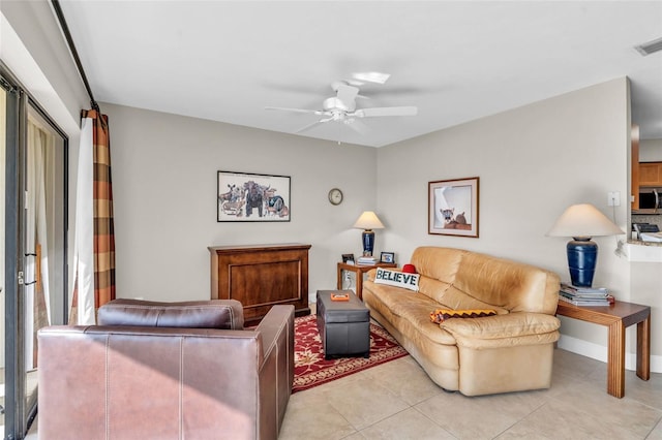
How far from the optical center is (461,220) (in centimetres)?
422

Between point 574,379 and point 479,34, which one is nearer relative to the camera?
point 479,34

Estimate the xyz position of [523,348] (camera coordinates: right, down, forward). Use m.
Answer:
(1.41, 0.94, 2.40)

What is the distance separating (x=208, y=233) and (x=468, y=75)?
3.31m

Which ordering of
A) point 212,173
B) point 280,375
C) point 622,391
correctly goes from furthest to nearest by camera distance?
point 212,173, point 622,391, point 280,375

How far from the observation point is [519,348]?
7.85 ft

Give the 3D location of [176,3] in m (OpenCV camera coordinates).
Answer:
(-0.89, -1.24, 1.88)

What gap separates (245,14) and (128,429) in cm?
228

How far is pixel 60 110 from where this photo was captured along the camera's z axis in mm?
2385

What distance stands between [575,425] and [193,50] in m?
3.61

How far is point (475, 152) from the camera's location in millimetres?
4039

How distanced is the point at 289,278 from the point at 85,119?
8.86 ft

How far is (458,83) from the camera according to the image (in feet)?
9.65

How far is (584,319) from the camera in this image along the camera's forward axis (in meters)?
2.58

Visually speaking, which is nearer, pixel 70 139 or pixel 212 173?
pixel 70 139

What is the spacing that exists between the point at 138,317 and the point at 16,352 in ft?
2.95

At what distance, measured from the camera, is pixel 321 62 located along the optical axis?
2559 mm

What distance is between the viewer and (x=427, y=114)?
12.5 feet

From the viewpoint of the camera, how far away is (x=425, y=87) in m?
3.04

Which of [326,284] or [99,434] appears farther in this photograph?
[326,284]

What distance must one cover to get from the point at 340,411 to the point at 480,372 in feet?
3.37

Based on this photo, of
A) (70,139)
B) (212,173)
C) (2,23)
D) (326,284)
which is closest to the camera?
(2,23)

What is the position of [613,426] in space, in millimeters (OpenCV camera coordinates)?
(1785, 1302, 2068)
